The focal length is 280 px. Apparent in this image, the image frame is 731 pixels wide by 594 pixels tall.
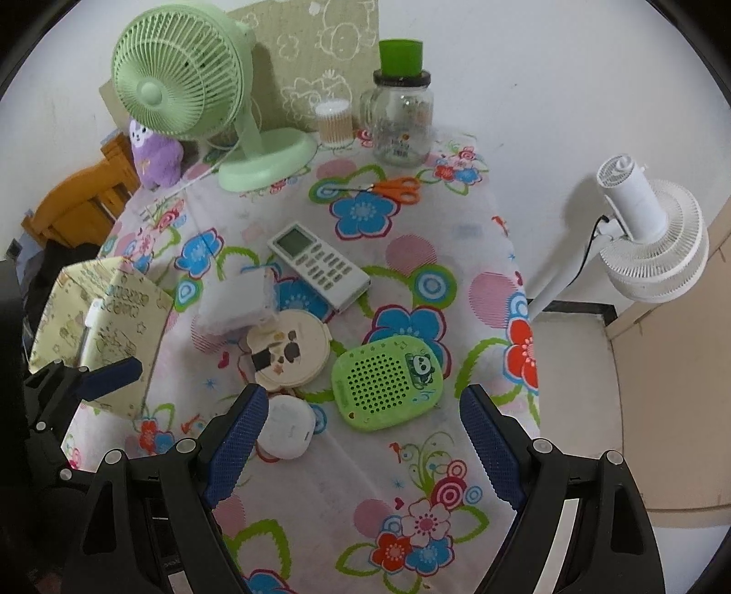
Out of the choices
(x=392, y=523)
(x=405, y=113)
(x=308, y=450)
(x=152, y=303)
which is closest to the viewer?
(x=392, y=523)

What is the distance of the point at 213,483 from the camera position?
6.1 centimetres

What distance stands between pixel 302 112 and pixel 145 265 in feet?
1.217

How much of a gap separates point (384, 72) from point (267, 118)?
27.2 centimetres

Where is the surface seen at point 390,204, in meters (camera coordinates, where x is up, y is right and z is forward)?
(0.134, 0.033, 0.327)

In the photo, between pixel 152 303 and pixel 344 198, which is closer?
pixel 152 303

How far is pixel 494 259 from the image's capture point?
281 mm

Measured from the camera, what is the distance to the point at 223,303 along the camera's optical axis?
24.2 centimetres

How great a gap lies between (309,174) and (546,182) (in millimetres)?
498

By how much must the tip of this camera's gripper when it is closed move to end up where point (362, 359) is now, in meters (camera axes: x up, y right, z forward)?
(-0.003, -0.001, 0.106)

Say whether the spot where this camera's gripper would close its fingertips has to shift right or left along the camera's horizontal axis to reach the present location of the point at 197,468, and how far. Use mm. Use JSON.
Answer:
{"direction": "left", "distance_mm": 50}

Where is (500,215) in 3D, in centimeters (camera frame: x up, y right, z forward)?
(12.3, 17.2, 31.0)

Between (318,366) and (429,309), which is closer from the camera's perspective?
(318,366)

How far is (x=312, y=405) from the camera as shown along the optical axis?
228 millimetres

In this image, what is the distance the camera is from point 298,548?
17.0cm

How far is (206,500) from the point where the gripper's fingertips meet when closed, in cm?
8.7

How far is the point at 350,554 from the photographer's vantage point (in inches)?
6.57

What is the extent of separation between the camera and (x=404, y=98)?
262 millimetres

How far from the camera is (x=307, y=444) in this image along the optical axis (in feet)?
0.669

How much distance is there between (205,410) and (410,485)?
0.651 feet

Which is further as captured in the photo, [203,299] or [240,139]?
[240,139]

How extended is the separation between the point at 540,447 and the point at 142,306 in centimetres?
34.1

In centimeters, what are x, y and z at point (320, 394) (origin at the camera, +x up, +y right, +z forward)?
(-6.9, -3.7, 23.2)

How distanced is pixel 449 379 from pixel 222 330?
211 millimetres

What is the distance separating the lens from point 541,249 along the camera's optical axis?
0.667m

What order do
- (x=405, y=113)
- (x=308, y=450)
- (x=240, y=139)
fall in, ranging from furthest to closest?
(x=240, y=139) > (x=405, y=113) > (x=308, y=450)

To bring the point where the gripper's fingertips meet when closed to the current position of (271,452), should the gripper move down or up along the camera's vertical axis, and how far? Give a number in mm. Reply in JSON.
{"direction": "down", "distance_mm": 75}
